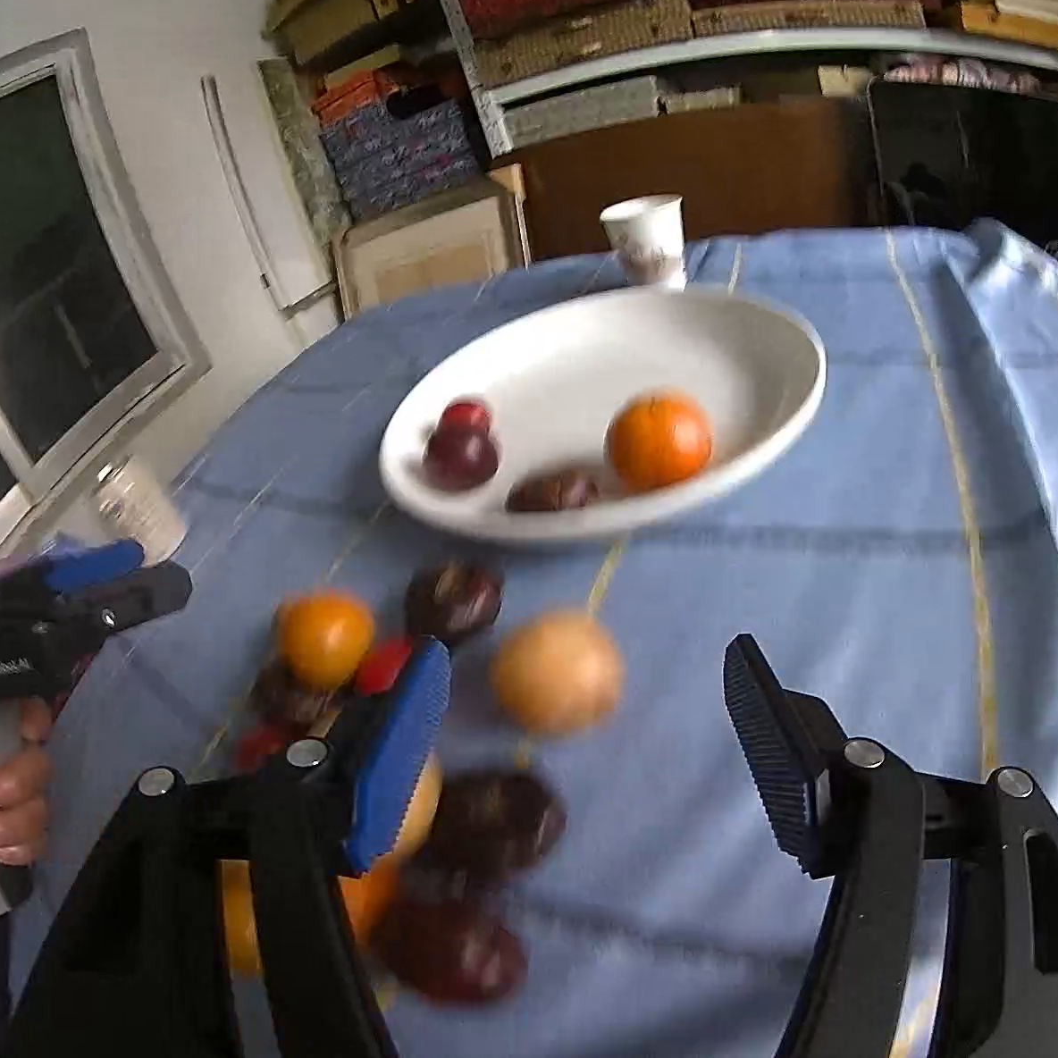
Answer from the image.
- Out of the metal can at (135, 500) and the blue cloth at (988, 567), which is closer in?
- The blue cloth
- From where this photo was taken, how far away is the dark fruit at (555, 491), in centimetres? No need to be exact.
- 23 cm
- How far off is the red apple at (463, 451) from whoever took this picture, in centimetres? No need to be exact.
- 28 cm
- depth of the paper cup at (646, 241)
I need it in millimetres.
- 440 mm
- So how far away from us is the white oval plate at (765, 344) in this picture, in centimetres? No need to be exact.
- 32 cm
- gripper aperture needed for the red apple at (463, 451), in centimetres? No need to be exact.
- 4 cm
